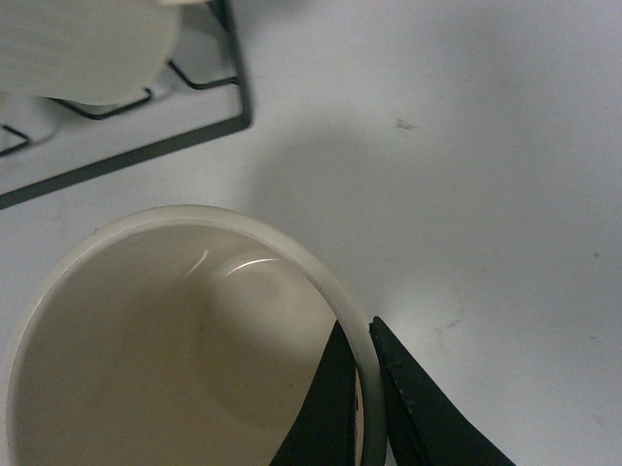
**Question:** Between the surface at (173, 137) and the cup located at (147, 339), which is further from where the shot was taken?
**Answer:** the surface at (173, 137)

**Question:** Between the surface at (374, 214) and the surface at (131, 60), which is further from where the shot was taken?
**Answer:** the surface at (374, 214)

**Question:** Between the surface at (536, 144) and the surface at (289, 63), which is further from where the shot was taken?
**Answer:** the surface at (289, 63)

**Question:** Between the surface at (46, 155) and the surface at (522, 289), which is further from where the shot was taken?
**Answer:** the surface at (46, 155)

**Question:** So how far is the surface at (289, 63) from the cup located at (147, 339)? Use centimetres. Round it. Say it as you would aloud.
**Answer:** sixteen centimetres

